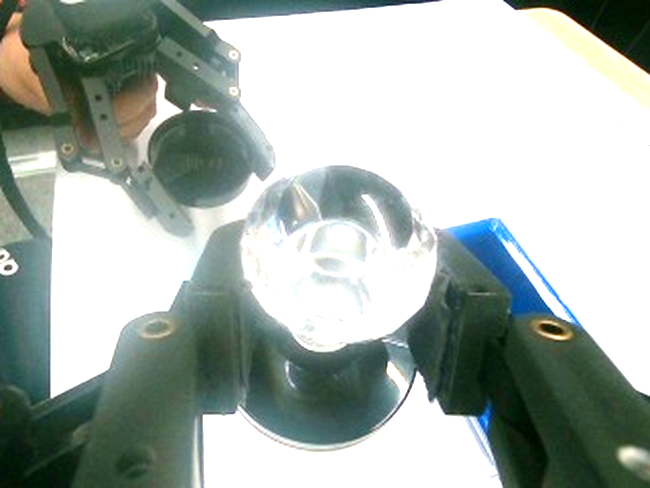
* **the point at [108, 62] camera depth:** 21.0cm.
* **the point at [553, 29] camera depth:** 54.6cm.
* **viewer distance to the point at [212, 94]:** 23.5cm.
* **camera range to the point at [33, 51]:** 19.5cm.
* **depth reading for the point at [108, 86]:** 21.5cm.
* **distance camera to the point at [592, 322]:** 27.5cm.
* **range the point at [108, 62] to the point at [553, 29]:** 53.4cm.
